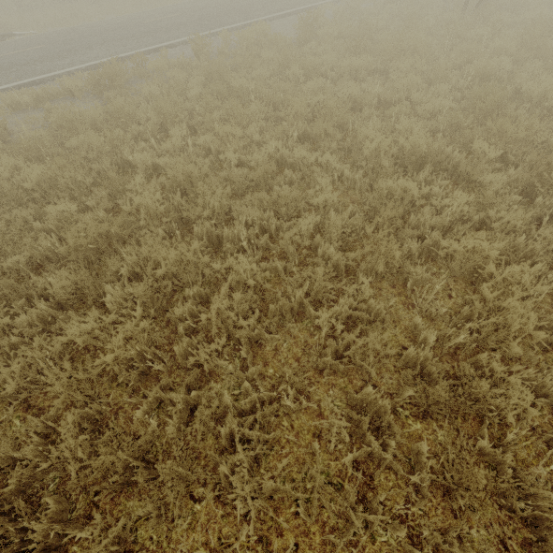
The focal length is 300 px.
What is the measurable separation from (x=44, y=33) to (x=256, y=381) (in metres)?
19.1

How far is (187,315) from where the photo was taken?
3.44 metres

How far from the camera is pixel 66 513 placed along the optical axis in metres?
2.48

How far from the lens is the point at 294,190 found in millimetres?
4666

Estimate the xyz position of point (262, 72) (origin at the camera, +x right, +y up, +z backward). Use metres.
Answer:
(-0.38, 5.45, -8.00)

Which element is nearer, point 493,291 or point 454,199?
point 493,291

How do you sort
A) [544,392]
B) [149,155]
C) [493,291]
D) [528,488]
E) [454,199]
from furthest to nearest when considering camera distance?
1. [149,155]
2. [454,199]
3. [493,291]
4. [544,392]
5. [528,488]

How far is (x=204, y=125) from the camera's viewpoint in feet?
20.4

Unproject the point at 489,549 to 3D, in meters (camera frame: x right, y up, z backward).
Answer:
(1.55, -1.99, -2.21)

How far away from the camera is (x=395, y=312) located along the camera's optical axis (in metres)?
3.59

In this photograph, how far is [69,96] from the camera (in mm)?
8436

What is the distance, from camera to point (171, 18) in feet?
42.9

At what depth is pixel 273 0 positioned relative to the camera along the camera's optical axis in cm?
1419

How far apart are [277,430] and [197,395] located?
32.7 inches

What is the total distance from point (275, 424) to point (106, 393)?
6.01ft

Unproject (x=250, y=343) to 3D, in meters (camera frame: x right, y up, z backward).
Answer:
(-0.30, -0.76, -3.36)

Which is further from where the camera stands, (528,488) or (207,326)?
(207,326)

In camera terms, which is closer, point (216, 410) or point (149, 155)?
point (216, 410)

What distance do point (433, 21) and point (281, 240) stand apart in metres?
11.7

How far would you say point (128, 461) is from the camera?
2.38 meters

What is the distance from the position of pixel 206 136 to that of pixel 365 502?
244 inches

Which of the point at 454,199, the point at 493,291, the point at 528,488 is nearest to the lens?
the point at 528,488

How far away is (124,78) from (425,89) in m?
8.01
